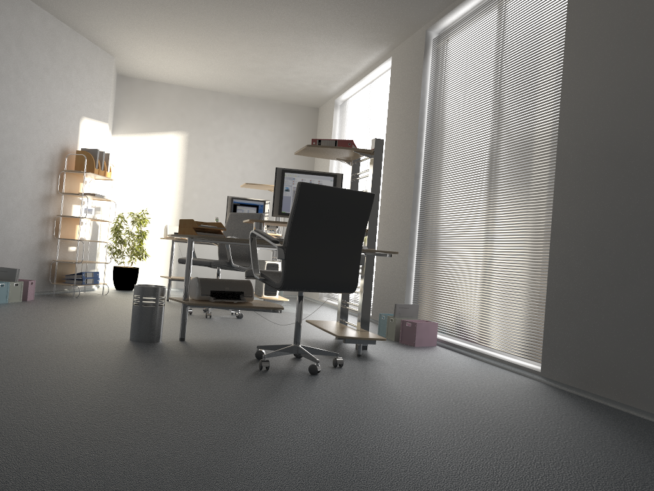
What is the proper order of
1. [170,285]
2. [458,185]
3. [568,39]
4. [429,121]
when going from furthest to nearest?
[170,285]
[429,121]
[458,185]
[568,39]

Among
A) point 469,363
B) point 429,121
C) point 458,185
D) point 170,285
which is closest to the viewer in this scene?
point 469,363

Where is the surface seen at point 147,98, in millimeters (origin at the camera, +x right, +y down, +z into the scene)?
(-2579, -2120, 8155)

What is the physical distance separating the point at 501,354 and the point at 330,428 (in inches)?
91.6

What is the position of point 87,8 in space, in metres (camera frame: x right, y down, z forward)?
(-2.44, -2.42, 5.79)

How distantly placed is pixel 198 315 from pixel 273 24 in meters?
3.04

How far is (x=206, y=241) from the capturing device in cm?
392

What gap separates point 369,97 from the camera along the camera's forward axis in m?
7.06

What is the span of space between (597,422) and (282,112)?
23.1 ft

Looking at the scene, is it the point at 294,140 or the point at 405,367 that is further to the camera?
the point at 294,140

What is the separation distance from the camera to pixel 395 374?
3348 millimetres

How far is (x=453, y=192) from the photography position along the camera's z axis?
16.0 feet

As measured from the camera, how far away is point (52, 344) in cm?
342

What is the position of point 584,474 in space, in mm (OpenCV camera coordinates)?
(864, 767, 1904)

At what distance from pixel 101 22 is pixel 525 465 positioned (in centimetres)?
612

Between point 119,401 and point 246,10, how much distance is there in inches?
171

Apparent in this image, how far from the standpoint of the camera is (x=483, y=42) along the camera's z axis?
181 inches

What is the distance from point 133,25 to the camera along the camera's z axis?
613cm

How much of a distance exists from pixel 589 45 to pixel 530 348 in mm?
1922

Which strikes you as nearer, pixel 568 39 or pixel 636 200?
pixel 636 200

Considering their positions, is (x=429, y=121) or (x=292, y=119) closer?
(x=429, y=121)

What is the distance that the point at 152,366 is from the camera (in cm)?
304

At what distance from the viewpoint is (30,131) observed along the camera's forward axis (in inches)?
230
